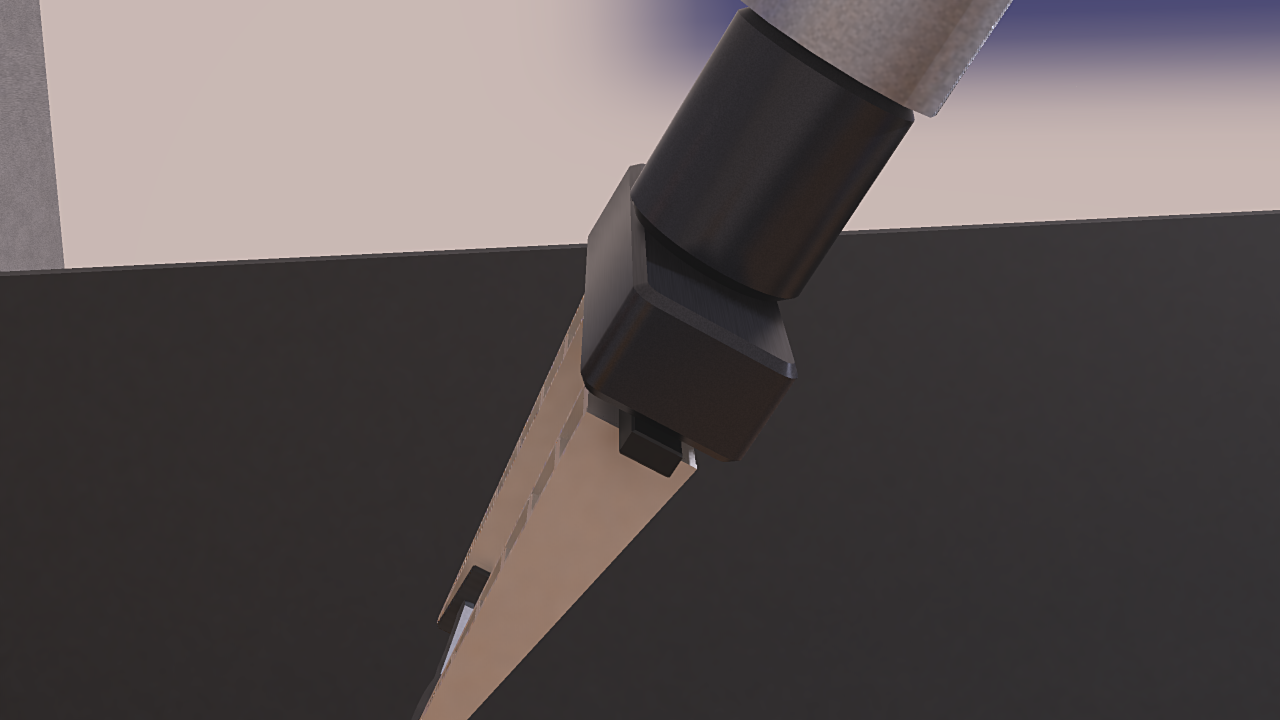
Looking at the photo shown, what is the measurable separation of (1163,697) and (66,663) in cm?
66.6

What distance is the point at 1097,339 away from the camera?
0.879m

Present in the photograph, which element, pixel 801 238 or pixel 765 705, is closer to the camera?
pixel 801 238

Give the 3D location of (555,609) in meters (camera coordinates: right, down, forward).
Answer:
(-0.019, 0.056, 0.325)

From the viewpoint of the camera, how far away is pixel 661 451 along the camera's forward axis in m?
0.288

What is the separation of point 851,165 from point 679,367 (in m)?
0.057

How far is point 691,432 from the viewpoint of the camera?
291mm

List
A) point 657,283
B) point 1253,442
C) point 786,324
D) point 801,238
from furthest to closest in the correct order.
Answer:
point 1253,442 > point 786,324 > point 801,238 > point 657,283

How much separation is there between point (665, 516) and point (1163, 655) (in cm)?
35.4

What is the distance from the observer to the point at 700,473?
2.716 ft

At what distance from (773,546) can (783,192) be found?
1.866 ft

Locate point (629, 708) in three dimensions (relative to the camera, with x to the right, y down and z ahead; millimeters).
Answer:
(-6, 202, 842)

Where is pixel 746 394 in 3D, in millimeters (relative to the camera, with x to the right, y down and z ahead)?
(21, 7, 288)

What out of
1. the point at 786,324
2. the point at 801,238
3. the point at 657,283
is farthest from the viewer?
the point at 786,324

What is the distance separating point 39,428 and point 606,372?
53.5cm

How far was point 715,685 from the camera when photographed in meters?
0.854

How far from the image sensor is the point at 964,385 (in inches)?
33.92

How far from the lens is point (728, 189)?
0.301 metres

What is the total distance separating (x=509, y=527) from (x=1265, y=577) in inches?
28.40

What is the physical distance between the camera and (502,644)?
331 mm

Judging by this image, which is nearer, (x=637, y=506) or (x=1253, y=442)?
(x=637, y=506)

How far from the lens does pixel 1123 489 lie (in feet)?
2.963

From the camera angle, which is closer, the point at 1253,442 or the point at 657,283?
the point at 657,283
